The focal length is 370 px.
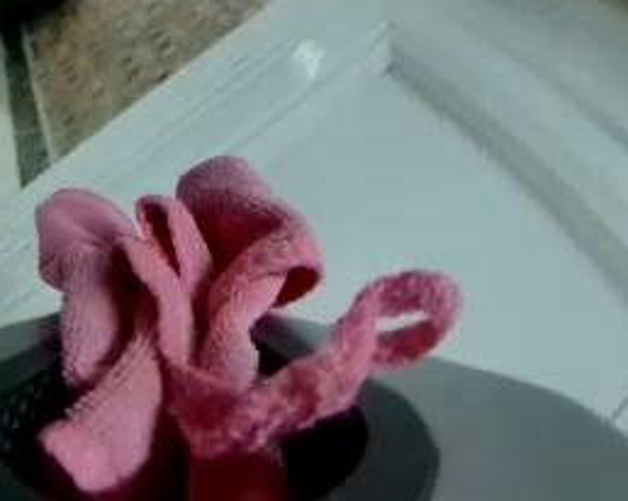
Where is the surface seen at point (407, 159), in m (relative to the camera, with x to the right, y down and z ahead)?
(0.047, -0.042, 0.183)

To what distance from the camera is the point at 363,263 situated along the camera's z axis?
174 mm

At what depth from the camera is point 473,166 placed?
0.178 m

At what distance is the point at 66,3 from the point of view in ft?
3.515

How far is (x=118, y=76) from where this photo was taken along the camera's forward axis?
2.854 ft

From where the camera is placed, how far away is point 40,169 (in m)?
0.798

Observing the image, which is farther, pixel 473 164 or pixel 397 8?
pixel 397 8

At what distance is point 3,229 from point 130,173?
4.28 inches

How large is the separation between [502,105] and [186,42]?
95.0 centimetres

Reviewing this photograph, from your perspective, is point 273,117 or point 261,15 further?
point 261,15

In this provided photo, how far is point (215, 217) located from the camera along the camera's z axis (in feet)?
0.341

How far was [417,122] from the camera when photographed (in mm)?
187

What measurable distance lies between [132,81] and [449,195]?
96.7cm

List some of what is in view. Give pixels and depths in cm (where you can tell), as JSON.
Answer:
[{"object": "cloth", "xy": [181, 353]}, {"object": "door panel", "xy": [502, 210], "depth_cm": 17.2}]

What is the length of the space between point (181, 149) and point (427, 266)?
140 millimetres

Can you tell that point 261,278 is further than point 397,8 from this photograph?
No

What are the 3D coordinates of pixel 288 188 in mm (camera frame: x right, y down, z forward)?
(-12, -30, 186)

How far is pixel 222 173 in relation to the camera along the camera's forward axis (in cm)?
10.6
